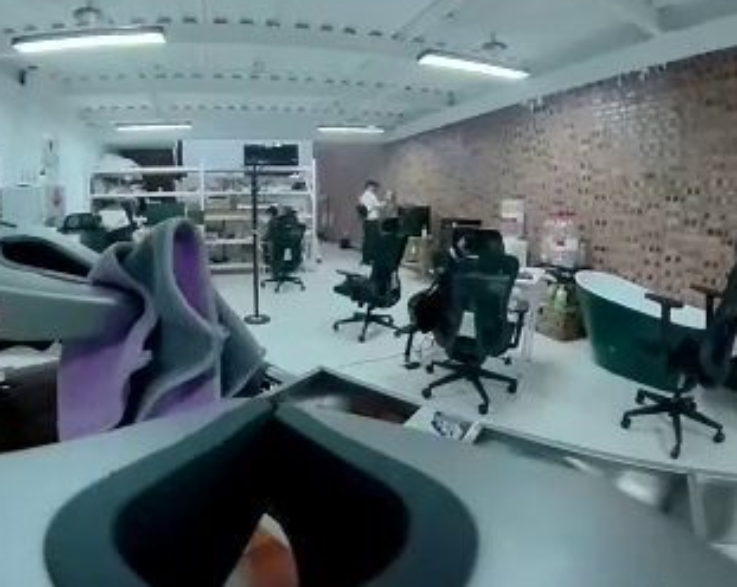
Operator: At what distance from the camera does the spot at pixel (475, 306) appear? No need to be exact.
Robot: The depth is 223 cm.
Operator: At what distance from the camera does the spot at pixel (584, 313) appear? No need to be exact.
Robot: The depth is 296 cm.
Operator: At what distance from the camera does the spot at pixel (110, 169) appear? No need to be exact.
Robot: The depth is 362 cm.
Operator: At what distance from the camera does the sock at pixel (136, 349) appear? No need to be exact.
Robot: The depth is 16 cm.
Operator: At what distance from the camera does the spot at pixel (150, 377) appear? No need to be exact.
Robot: The depth is 16 cm.
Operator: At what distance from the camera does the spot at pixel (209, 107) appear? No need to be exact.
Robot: The depth is 394 cm.
